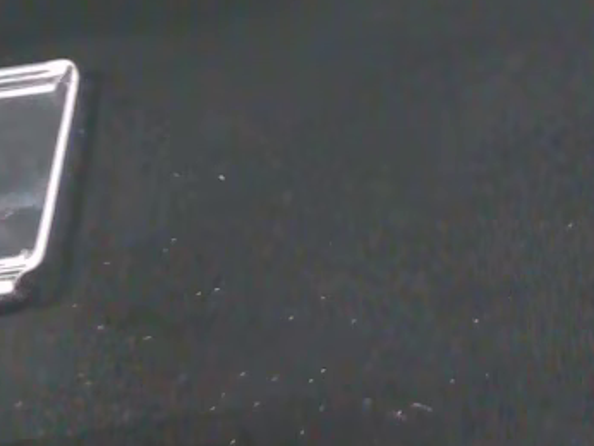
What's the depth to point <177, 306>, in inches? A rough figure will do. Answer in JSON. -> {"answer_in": 13}
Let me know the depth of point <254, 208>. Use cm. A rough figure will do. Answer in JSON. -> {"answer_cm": 34}
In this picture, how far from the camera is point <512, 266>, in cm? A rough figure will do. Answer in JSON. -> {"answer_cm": 30}
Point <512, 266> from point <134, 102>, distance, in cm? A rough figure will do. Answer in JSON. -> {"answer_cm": 16}
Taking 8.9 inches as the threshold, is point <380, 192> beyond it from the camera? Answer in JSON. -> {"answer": true}
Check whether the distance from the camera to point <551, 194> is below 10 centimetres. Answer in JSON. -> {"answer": false}
